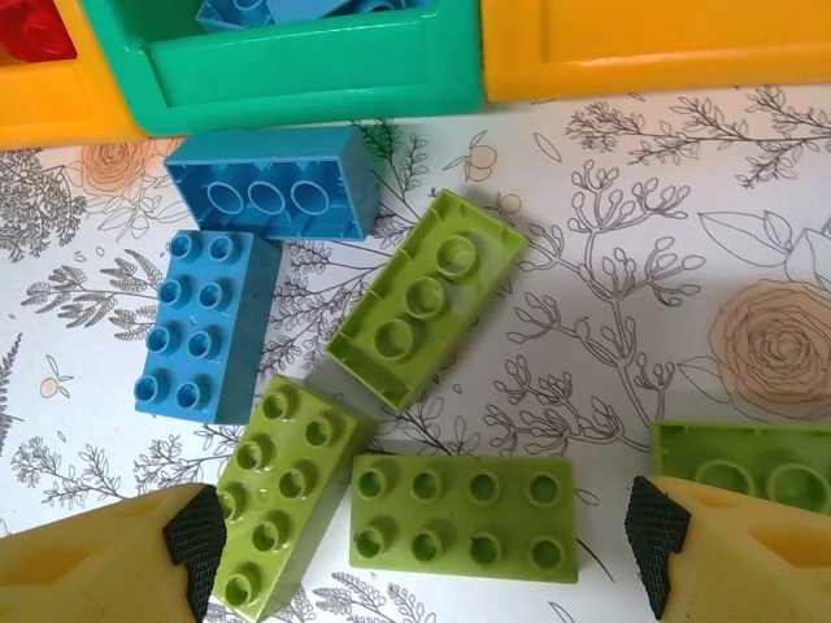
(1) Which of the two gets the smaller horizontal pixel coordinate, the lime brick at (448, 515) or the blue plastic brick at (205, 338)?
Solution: the blue plastic brick
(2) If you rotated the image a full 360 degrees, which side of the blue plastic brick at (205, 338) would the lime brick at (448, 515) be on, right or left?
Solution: right
